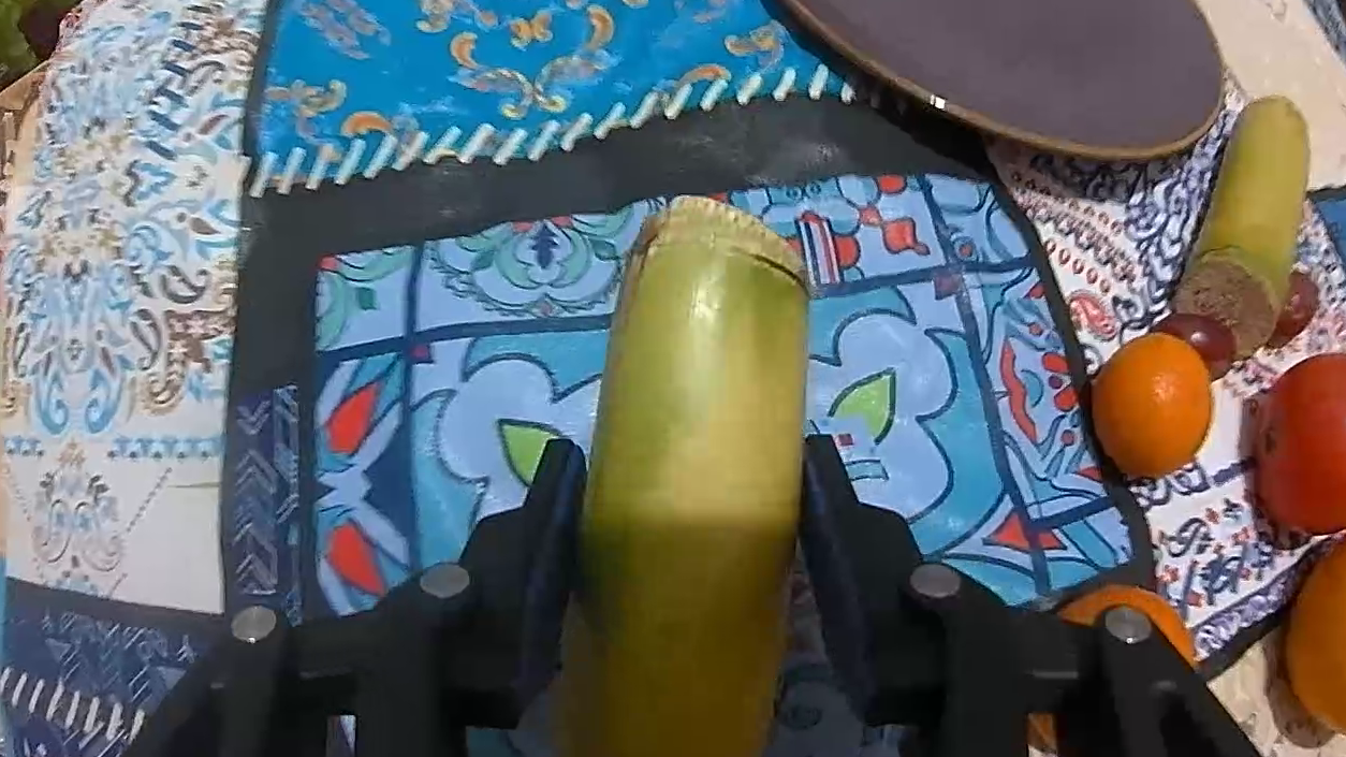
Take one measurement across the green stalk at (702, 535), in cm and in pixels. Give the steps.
Actual span ~ 3.4 cm
Opposite edges: (580, 520), (796, 548)
Apparent span = sqrt((796 - 580)**2 + (548 - 520)**2) = 218 px
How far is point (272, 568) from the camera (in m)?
0.129
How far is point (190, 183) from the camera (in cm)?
16.1
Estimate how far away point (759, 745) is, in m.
0.091
